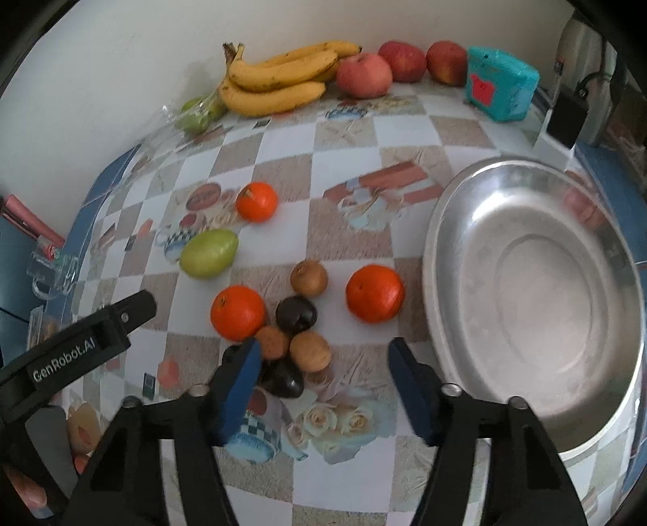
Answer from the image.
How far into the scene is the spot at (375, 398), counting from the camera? Approximately 14.2 cm.
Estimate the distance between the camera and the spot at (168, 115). Approximately 35.6 cm.
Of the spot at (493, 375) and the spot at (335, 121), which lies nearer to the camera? The spot at (493, 375).
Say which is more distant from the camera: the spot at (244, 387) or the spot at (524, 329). The spot at (524, 329).
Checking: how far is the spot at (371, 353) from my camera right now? Approximately 15.5 cm.
